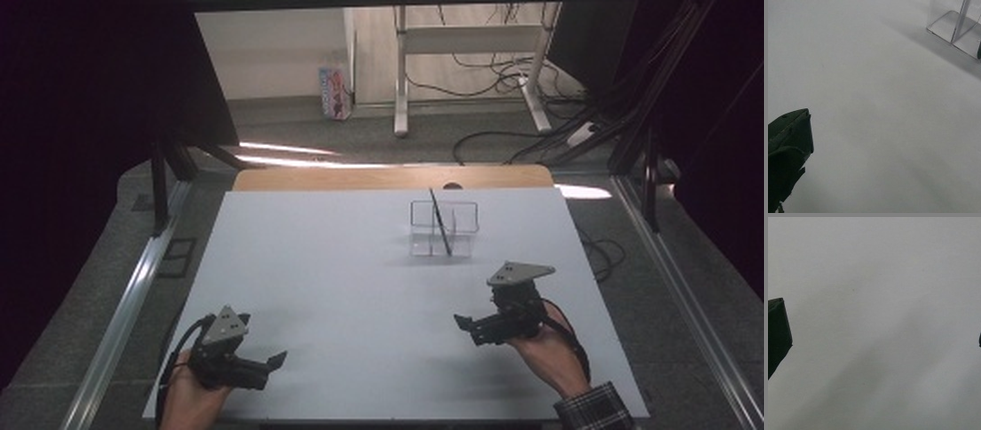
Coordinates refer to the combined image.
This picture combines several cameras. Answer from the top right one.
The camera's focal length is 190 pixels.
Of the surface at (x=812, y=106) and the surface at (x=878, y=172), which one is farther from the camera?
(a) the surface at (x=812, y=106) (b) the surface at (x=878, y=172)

a

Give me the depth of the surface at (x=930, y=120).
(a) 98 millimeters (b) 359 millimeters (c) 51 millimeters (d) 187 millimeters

d

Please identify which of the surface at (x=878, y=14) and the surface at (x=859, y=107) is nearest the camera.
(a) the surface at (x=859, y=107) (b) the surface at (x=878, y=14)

a

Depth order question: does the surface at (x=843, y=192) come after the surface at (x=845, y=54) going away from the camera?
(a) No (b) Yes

a

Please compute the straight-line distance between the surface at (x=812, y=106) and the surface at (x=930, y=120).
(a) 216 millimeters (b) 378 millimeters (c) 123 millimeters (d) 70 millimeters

c

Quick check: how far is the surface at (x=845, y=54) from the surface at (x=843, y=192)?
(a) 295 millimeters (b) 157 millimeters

b

